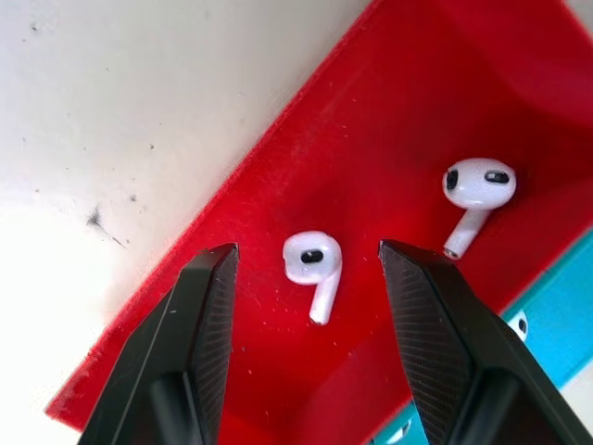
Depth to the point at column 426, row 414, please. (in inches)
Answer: Maybe 2.9 in.
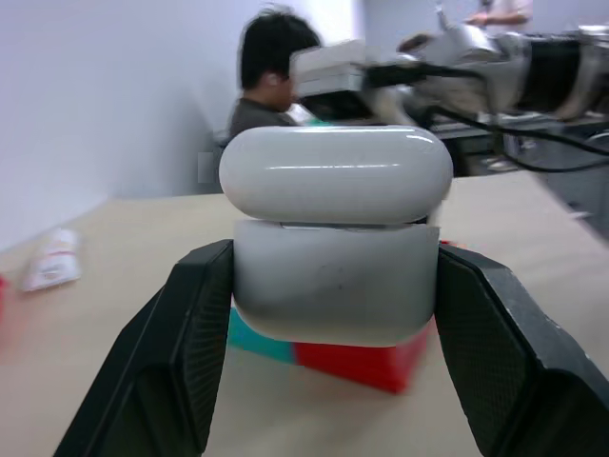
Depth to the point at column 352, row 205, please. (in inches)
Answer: Maybe 3.3 in.
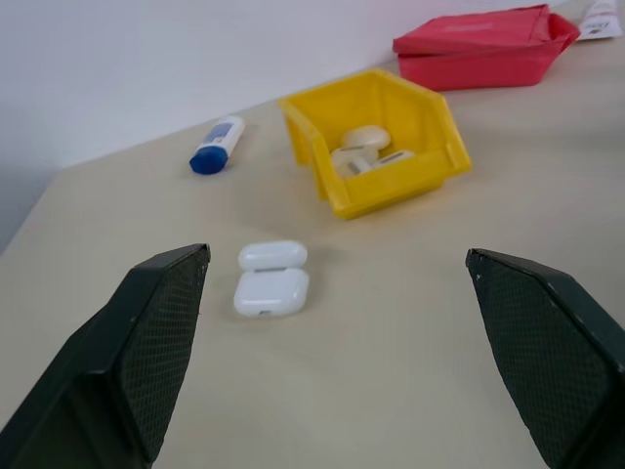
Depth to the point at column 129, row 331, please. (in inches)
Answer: Maybe 2.4 in.
